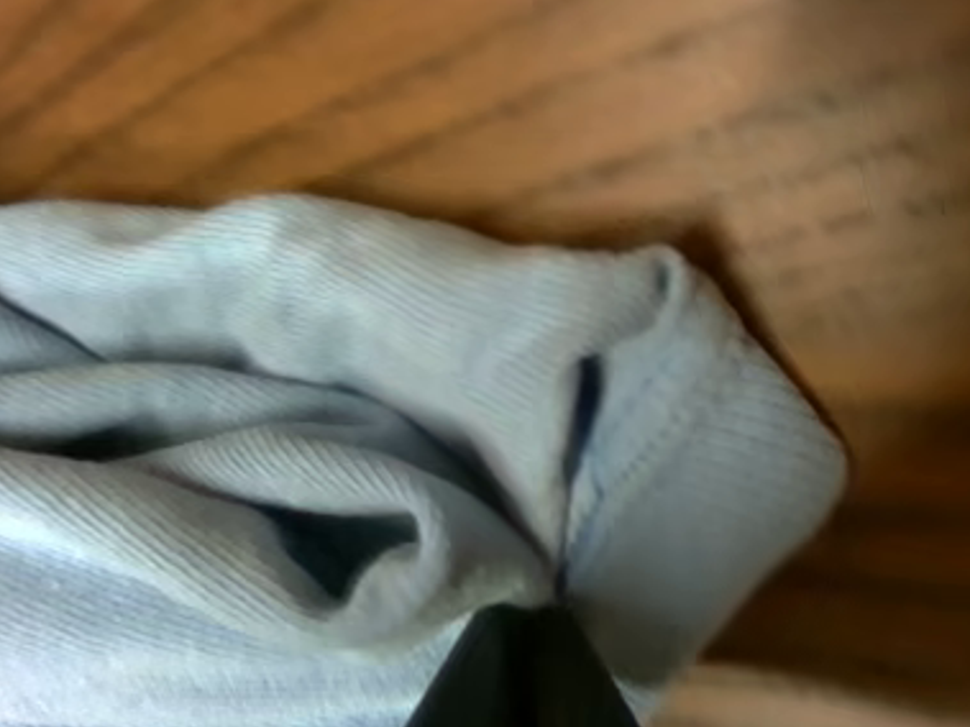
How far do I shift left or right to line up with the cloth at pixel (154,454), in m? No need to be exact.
Left: 0.04 m
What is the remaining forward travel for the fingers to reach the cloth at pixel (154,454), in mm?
13 mm
